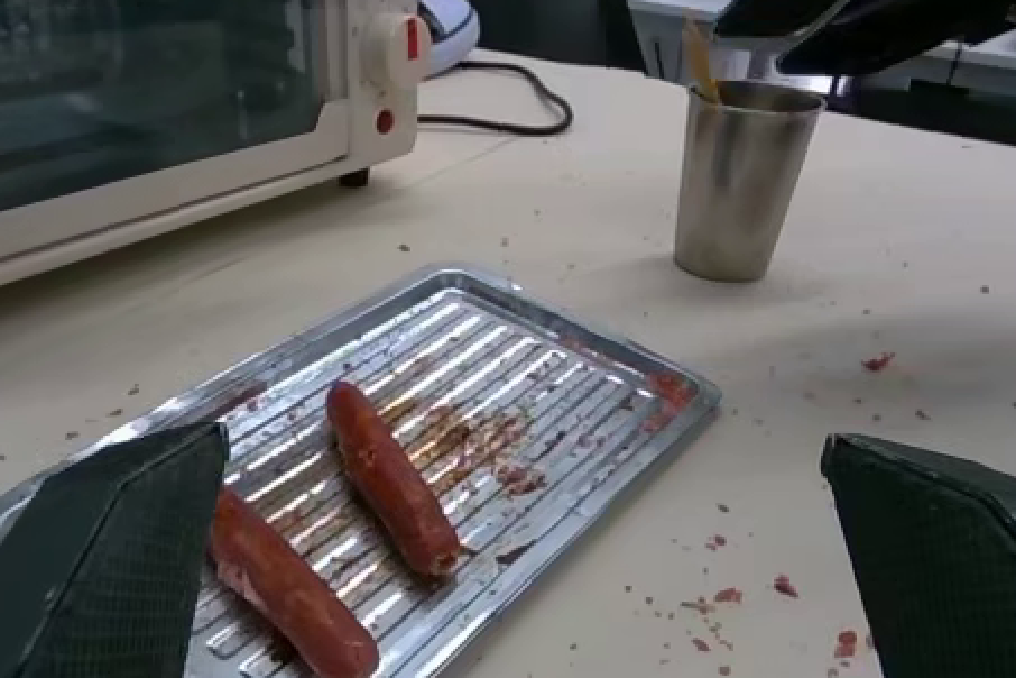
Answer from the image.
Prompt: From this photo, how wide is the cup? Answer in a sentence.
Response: It's about 5.2 cm across.

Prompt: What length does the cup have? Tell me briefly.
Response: Around 9.9 cm long.

